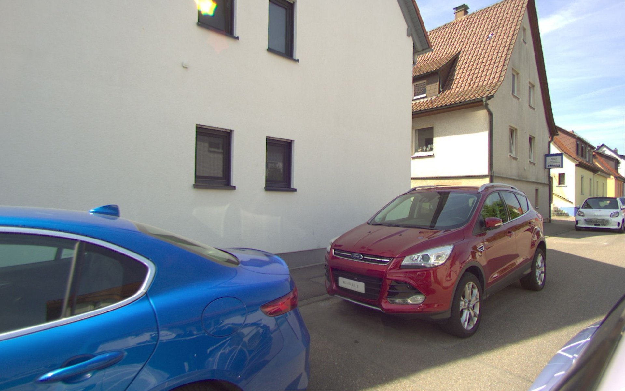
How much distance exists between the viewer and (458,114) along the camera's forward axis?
13721mm

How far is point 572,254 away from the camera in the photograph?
8423 mm

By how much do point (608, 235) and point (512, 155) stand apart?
4487 mm

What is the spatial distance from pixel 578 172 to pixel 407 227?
2665 centimetres

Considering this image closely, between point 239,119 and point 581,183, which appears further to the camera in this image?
point 581,183

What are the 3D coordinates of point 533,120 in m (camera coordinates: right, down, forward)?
(11.38, -3.49, 16.37)

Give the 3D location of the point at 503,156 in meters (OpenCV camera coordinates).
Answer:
(8.24, -1.42, 13.68)

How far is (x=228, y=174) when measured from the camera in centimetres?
573

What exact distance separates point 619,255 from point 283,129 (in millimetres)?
8935

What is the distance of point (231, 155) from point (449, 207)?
14.1 ft

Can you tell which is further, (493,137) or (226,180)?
(493,137)

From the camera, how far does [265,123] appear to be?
610 centimetres

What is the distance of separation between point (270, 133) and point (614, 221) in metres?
16.3

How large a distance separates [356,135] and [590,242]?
9.13 m

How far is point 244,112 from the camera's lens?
5.81 meters

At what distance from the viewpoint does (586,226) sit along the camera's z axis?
588 inches

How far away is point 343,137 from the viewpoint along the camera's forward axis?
7475 mm

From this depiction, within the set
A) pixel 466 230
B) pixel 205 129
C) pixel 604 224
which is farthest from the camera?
pixel 604 224

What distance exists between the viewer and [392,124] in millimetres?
8718

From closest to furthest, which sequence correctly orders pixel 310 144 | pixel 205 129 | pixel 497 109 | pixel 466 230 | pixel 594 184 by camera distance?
1. pixel 466 230
2. pixel 205 129
3. pixel 310 144
4. pixel 497 109
5. pixel 594 184

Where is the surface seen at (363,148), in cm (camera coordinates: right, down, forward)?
(135, -101, 793)

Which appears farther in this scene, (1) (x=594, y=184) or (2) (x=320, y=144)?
(1) (x=594, y=184)

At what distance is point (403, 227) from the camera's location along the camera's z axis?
4.07 meters
